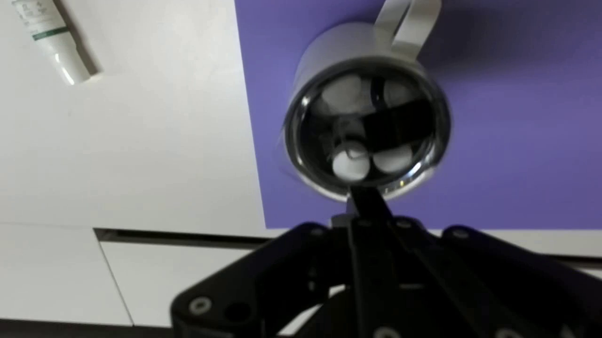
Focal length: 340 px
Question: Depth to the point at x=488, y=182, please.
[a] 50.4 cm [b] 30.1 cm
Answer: [b]

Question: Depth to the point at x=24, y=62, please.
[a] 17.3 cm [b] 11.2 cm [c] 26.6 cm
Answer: [c]

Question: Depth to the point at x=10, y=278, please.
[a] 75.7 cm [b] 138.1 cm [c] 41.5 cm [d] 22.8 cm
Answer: [c]

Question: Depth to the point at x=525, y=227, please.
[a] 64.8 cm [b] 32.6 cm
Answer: [b]

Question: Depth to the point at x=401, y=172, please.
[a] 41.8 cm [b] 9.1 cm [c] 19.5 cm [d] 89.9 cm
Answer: [c]

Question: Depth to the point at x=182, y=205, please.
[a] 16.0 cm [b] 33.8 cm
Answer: [b]

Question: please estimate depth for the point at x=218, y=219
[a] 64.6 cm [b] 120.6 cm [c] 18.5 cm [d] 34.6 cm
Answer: [d]

